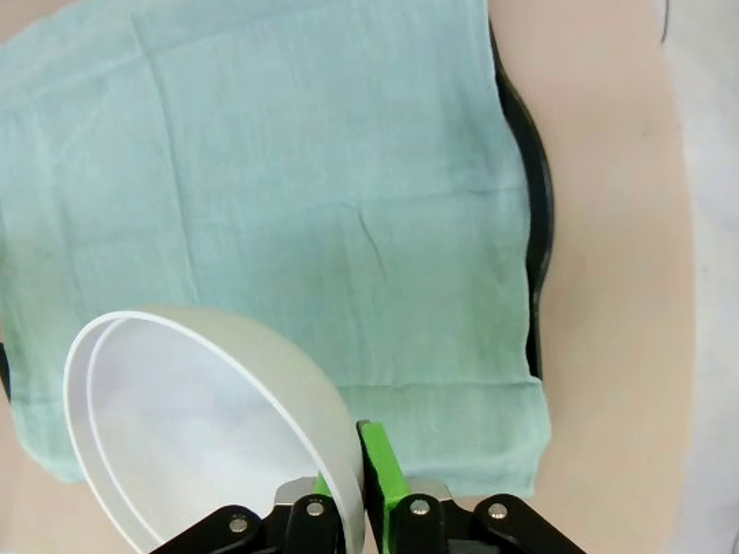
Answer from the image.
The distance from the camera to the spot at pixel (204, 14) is 253 millimeters.
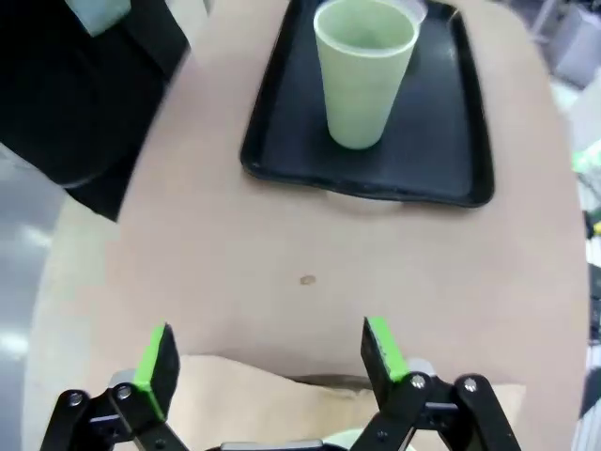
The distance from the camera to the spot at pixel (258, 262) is 356 millimeters.
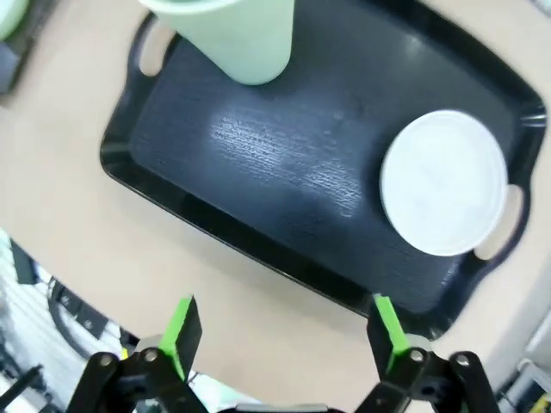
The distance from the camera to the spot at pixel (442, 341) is 297 millimeters.
